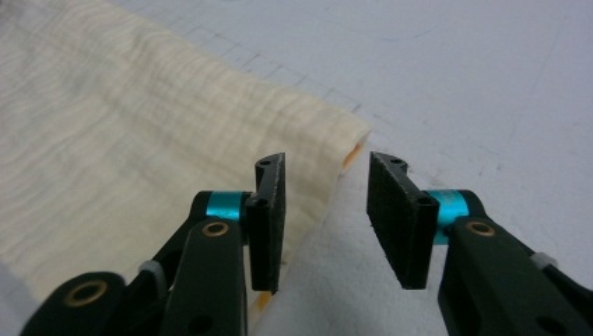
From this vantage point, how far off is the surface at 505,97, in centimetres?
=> 17.3
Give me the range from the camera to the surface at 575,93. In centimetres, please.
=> 17.3
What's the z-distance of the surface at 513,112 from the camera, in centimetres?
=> 16.6
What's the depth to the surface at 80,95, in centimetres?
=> 18.6
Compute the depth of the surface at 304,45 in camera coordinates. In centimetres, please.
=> 20.5
